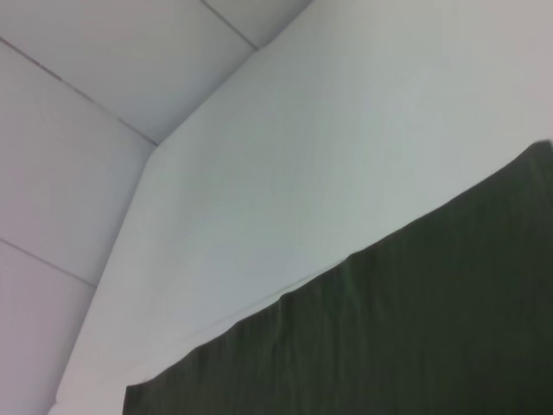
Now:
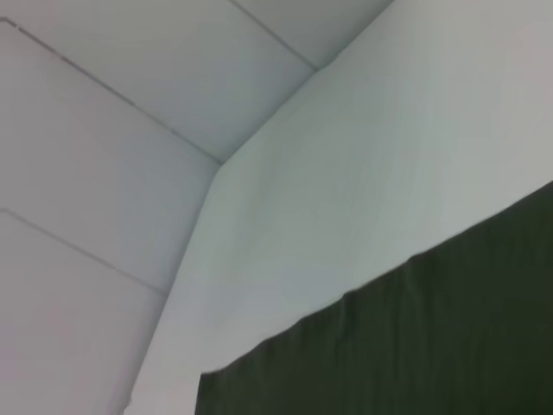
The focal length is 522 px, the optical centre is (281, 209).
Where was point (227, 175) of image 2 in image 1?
[162, 159]
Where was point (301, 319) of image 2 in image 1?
[236, 323]
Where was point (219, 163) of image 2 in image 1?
[154, 145]
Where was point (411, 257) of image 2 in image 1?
[350, 255]
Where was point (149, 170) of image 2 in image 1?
[76, 153]
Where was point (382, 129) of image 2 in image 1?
[322, 116]
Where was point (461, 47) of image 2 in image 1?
[404, 32]
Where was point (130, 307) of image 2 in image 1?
[56, 301]
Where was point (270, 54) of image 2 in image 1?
[206, 31]
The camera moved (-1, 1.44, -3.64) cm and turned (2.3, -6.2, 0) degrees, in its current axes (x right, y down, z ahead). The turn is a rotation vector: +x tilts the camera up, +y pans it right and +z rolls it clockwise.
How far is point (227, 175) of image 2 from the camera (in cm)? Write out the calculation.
Same point in image 1: (162, 159)
Lens distortion: small
Corrected for the turn = (162, 159) rotated by (-2.3, 6.2, 0) degrees = (220, 181)
Parallax in x = 220 - 227 = -7 px, too small to triangulate
Depth by eye: about 119.7 cm
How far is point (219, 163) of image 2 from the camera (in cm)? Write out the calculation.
Same point in image 1: (154, 145)
Lens distortion: small
Corrected for the turn = (154, 145) rotated by (-2.3, 6.2, 0) degrees = (213, 167)
Parallax in x = 213 - 219 = -6 px, too small to triangulate
Depth by eye: about 131.0 cm
